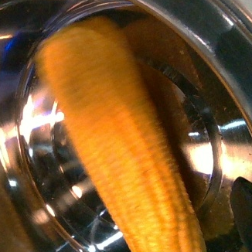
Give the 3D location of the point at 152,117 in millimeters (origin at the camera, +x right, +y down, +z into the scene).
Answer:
(13, -4, 164)

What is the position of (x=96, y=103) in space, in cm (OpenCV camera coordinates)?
(-1.5, -1.1, 15.7)

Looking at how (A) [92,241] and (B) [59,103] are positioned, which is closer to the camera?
(B) [59,103]

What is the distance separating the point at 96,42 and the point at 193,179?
10.0 centimetres

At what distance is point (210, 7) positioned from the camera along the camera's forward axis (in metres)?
0.084

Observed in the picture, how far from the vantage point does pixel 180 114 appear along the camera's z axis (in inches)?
7.25

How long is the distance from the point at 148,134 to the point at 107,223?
118 mm

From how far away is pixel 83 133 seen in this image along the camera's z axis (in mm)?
161

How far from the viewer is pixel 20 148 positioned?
24.3cm

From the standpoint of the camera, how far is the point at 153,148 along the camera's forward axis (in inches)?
6.23

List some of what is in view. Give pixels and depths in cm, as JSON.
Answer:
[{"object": "corn", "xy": [125, 161], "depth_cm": 15.7}]

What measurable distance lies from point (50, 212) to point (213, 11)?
21.3 centimetres

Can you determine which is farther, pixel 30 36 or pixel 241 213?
pixel 30 36

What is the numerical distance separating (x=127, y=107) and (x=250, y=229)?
0.080m

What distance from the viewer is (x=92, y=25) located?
16.1 centimetres

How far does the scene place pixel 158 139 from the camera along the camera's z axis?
6.34 inches

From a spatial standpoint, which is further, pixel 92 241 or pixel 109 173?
pixel 92 241

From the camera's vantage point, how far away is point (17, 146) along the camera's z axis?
241 millimetres
